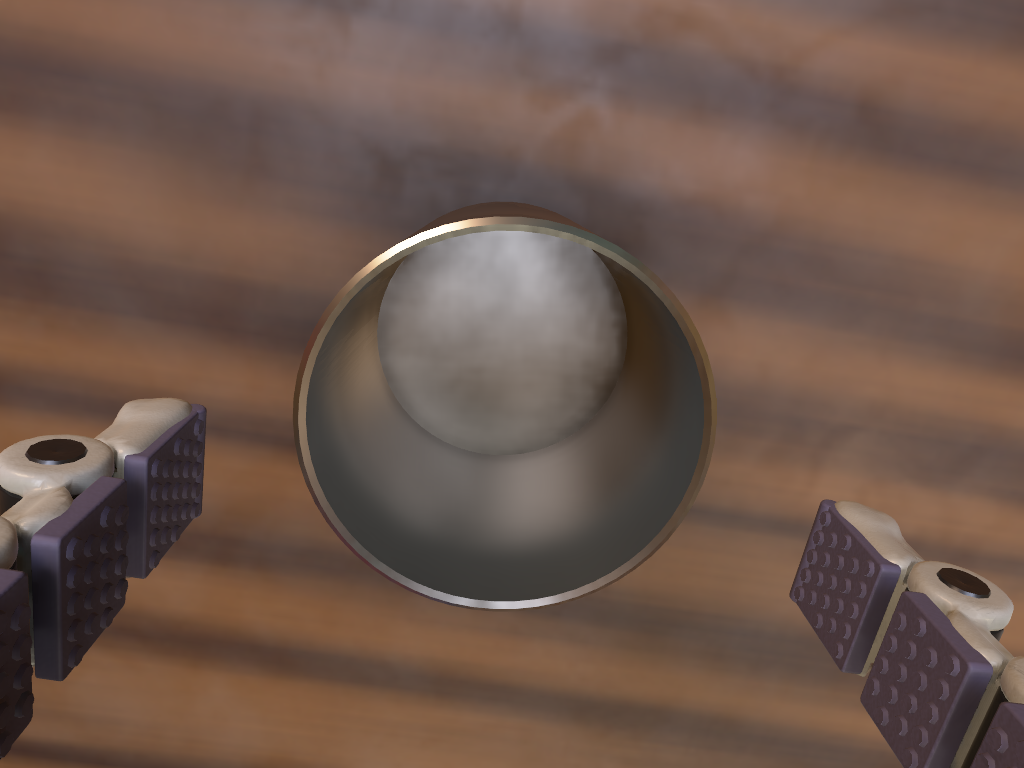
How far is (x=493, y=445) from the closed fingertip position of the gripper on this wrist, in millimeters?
123

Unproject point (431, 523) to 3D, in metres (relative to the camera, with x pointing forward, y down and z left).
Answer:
(0.221, 0.040, 0.023)

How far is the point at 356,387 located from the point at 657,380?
0.290 ft

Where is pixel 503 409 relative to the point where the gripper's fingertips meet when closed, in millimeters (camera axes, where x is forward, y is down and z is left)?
(119, -14, 3)

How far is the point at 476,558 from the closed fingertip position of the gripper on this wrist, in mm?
71

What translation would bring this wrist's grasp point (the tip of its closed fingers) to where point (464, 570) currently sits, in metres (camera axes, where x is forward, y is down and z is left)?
(0.059, 0.027, 0.013)

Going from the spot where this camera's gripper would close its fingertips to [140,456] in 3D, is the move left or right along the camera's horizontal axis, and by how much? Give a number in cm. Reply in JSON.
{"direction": "left", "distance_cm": 5.7}

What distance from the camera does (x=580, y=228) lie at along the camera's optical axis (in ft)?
0.567

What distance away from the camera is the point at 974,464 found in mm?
287

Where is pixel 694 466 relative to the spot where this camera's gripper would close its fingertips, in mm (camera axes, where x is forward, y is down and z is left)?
(39, -3, -44)

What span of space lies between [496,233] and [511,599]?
0.115m

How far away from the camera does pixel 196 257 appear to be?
25.6cm

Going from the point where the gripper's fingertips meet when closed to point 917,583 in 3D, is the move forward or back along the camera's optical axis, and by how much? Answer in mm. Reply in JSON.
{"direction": "back", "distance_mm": 25}

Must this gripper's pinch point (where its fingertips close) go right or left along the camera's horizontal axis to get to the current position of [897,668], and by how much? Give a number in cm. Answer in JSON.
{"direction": "right", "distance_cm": 5.9}

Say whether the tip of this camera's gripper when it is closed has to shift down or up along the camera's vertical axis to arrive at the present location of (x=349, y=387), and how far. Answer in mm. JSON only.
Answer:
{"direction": "up", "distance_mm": 22}

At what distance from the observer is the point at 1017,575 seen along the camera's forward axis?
0.303 m

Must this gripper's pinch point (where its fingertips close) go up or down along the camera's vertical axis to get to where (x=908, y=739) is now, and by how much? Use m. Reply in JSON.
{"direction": "down", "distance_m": 0.030}

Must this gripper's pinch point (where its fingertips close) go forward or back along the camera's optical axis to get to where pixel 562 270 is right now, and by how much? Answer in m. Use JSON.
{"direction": "forward", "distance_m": 0.103}

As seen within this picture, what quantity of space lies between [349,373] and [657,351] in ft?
0.290

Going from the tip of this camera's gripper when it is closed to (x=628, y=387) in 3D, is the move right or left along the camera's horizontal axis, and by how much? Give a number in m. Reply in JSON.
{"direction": "right", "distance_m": 0.038}
